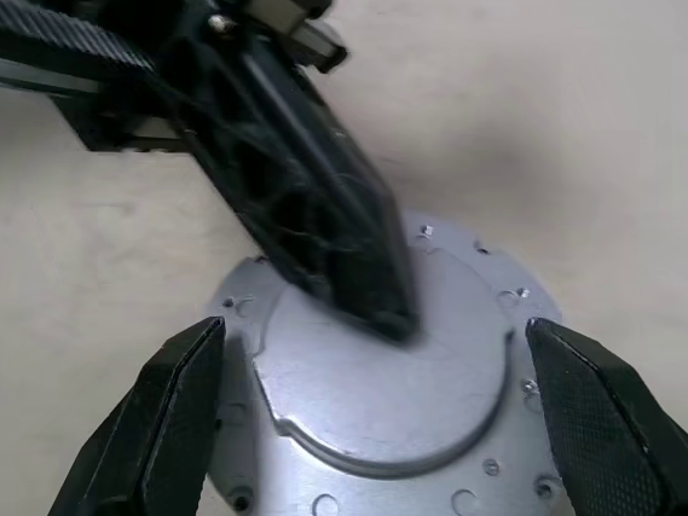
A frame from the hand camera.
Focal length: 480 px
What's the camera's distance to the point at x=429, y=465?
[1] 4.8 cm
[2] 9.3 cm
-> [2] 9.3 cm
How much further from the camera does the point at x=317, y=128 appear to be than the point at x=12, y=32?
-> 2.0 cm
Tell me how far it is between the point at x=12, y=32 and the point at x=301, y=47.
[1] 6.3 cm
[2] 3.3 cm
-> [1] 6.3 cm
